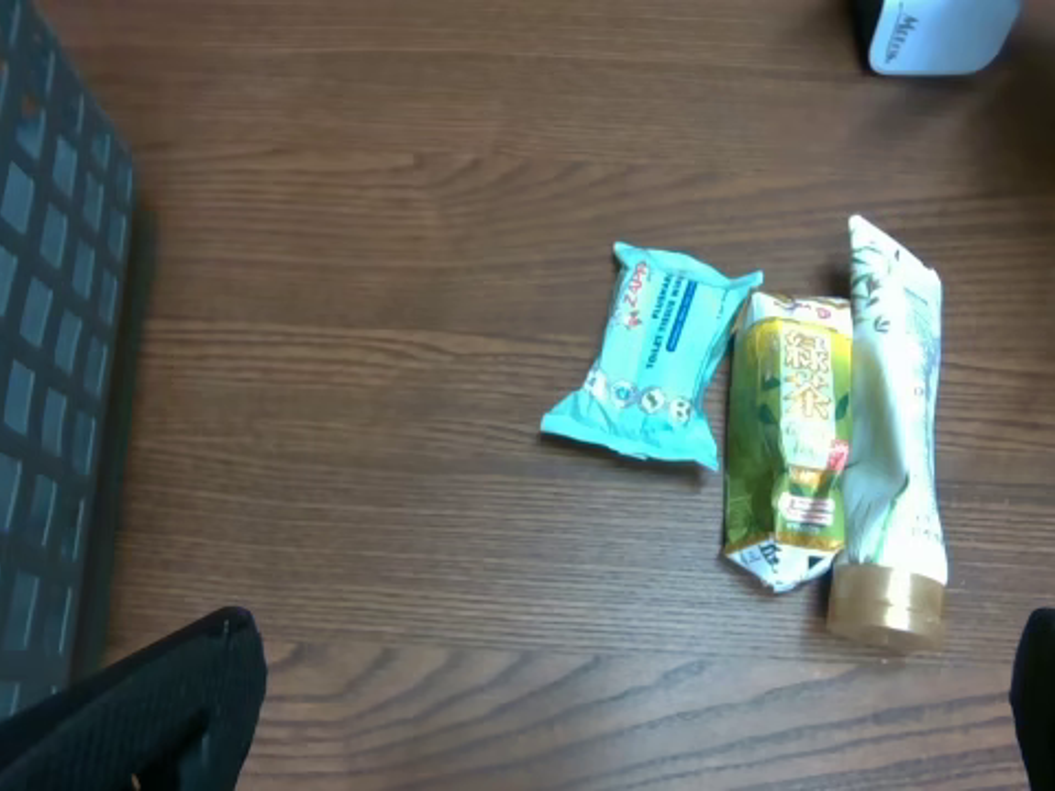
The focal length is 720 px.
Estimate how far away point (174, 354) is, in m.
0.376
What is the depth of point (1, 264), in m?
0.253
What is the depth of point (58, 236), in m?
0.289
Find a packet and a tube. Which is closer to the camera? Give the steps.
Packet: at (631, 414), depth ≈ 34.3 cm
Tube: at (891, 563), depth ≈ 30.2 cm
Depths: 30.2 < 34.3
Answer: tube
